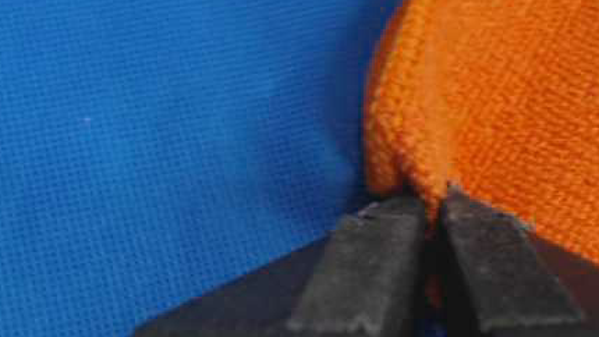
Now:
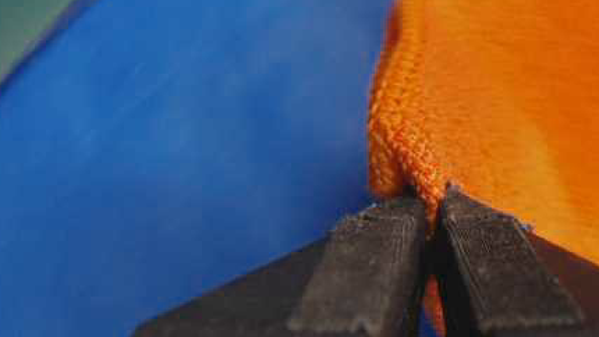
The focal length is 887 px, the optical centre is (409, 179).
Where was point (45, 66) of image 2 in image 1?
out of view
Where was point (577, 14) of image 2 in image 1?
out of view
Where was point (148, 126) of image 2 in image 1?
out of view
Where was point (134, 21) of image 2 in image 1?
out of view
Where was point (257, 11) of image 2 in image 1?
out of view
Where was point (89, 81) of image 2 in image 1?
out of view
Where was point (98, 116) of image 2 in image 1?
out of view
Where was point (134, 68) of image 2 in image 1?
out of view
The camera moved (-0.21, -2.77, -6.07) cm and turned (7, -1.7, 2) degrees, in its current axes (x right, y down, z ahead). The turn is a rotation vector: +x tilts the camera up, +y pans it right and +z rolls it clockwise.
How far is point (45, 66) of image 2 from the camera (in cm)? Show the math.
In image 1: out of view, so can't triangulate
Estimated depth ≈ 26.2 cm
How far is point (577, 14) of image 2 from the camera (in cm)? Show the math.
In image 1: out of view, so can't triangulate
Estimated depth ≈ 24.9 cm
